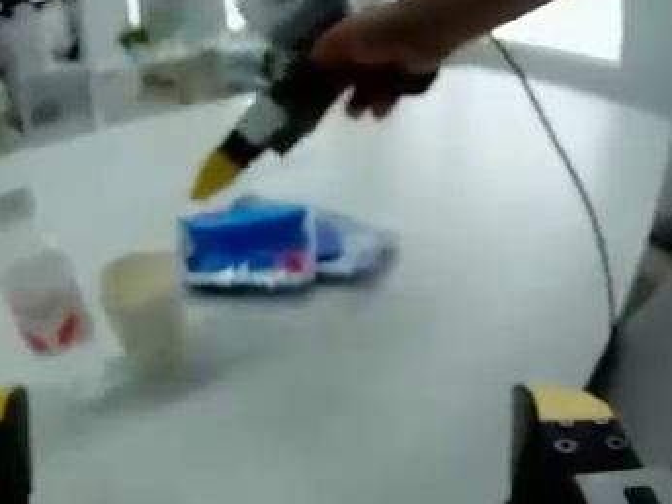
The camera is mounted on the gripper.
[request] Guess how far pixel (540, 352) is from the lens. In cm, please.
[reply] Maybe 33.3 centimeters.
[request] How far is pixel (469, 280) to pixel (288, 372) (cm)?
[reply] I'd say 21.8 centimeters.
[request] Is the gap between the camera and pixel (600, 63) smaller than 400 centimeters?
[reply] Yes.
[request] Report the depth value at pixel (73, 254). In cm, please.
[reply] 43.9 centimeters, roughly.
